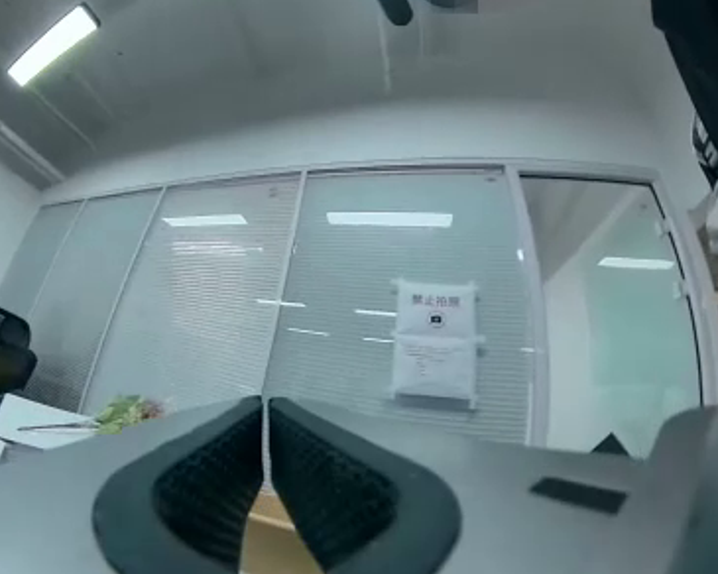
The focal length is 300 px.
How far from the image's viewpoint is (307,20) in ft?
6.004

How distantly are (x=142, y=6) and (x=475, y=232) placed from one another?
3.244 metres

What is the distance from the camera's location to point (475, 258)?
1.474 m

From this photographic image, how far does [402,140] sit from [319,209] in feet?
2.303

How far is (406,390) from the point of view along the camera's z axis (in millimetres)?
1298

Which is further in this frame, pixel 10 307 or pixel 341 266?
pixel 10 307

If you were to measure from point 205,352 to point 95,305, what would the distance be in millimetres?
1164

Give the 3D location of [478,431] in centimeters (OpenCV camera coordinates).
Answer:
(51.6, 59.5, 123.3)

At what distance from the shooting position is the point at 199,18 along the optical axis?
66.25 inches

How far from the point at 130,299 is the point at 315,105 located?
2.007 metres

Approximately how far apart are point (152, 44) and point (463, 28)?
284.1 cm

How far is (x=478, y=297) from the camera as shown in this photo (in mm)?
1410

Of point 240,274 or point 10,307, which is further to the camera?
point 10,307

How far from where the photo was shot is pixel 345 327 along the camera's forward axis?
4.681ft

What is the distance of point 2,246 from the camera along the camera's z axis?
6.297 feet

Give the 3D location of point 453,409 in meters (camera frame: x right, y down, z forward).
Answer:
(0.407, 0.511, 1.267)

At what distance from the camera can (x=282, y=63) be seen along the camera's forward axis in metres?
2.178

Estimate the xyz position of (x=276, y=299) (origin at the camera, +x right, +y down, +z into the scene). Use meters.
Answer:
(-0.423, 0.073, 1.511)

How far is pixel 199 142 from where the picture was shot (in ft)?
6.776

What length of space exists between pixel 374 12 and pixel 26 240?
14.977ft

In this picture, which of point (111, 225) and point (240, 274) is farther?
point (111, 225)
